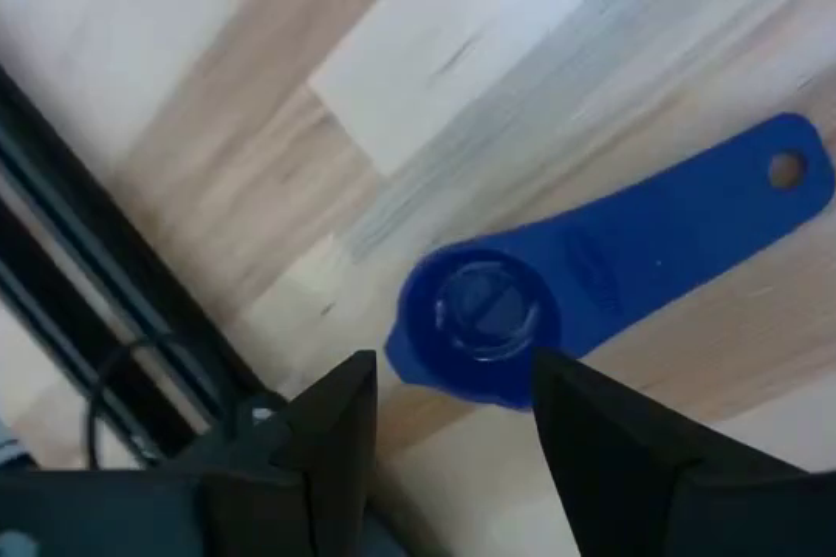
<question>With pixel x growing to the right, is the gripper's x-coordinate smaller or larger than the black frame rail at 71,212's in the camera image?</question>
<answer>larger</answer>
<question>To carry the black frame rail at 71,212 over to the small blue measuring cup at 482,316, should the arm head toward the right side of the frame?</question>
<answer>yes</answer>
